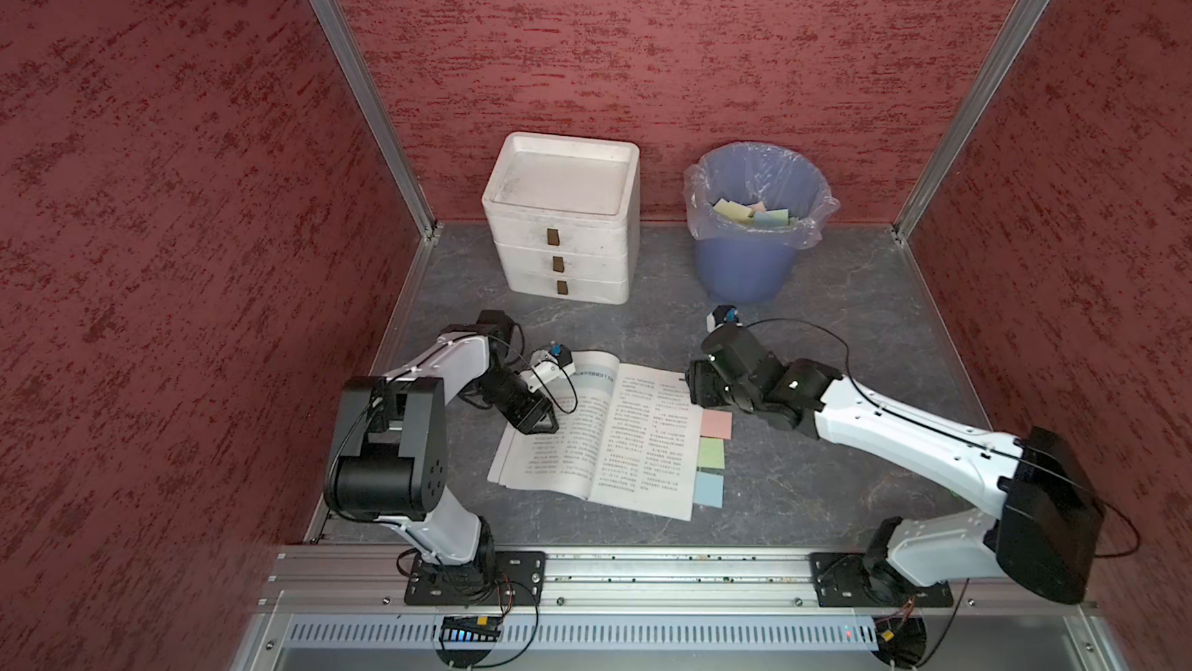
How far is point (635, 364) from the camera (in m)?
0.99
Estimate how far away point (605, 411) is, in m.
0.91
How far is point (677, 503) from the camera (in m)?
0.82
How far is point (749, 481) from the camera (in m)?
0.85
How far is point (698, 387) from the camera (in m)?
0.73
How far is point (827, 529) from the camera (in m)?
0.80
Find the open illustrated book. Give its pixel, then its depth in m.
(627, 437), 0.885 m
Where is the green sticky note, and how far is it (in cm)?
(711, 454), 87.8 cm
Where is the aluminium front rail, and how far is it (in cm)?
(591, 578), 76.7 cm
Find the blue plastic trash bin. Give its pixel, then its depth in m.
(751, 230), 0.846 m
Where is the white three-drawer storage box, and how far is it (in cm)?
(566, 225), 91.1 cm
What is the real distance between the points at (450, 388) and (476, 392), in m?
0.17
